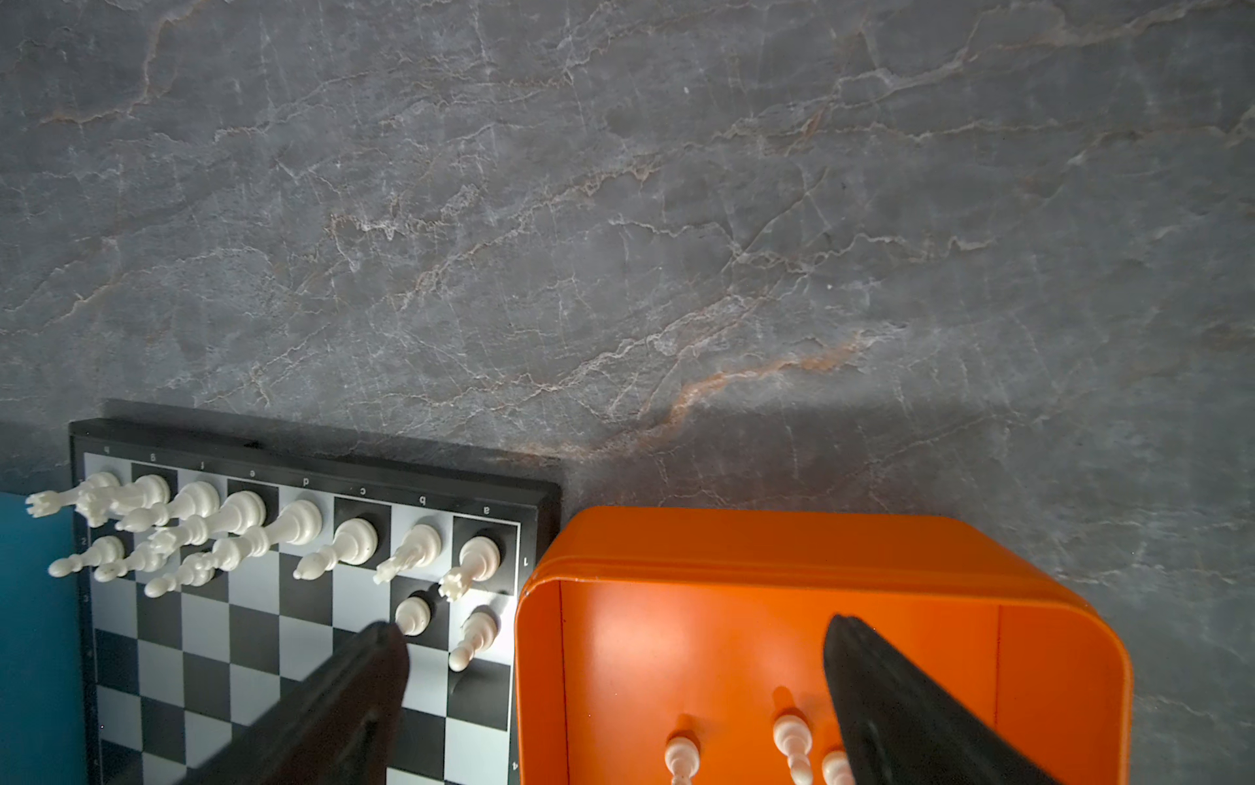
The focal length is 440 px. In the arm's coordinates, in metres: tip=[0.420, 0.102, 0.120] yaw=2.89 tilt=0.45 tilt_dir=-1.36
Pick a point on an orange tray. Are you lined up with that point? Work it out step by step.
Orange tray: pixel (747, 543)
Where the gripper would land: (658, 493)
Error right in the picture ≈ 0.037 m
Error up in the picture ≈ -0.006 m
Picture right, in the arm's axes = (cos(yaw), sin(yaw)) = (cos(2.89), sin(2.89)) = (-0.969, 0.249)
Picture up, in the arm's axes = (-sin(yaw), cos(yaw)) = (-0.249, -0.969)
Move = error right * picture right + error up * picture up = 0.037 * (-0.969, 0.249) + (-0.006) * (-0.249, -0.969) = (-0.034, 0.015) m
Target = tip + move = (0.420, 0.102) + (-0.034, 0.015) = (0.386, 0.117) m
Length of the move = sqrt((-0.034)^2 + 0.015^2) = 0.037 m
Lined up (within 0.02 m)? 0.037 >= 0.02, so no
